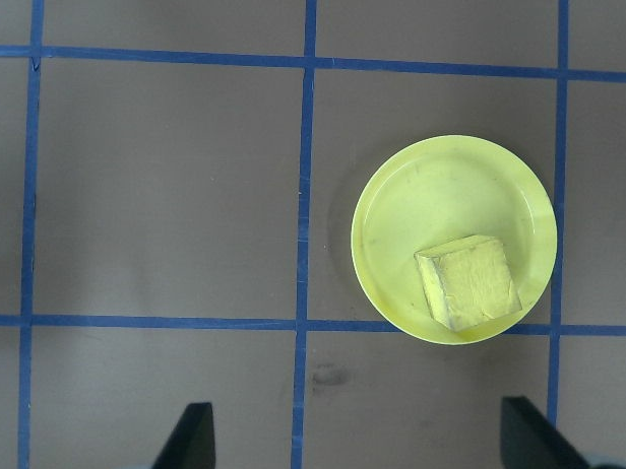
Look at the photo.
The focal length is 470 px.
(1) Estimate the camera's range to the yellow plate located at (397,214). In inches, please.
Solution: approximately 16.7 in
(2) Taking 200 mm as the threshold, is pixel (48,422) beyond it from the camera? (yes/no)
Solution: yes
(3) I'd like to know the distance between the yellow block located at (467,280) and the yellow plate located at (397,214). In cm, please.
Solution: approximately 9.0 cm
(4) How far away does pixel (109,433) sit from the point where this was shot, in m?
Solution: approximately 0.422 m
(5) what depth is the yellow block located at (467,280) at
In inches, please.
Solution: approximately 14.5 in
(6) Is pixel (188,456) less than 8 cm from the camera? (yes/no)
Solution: no
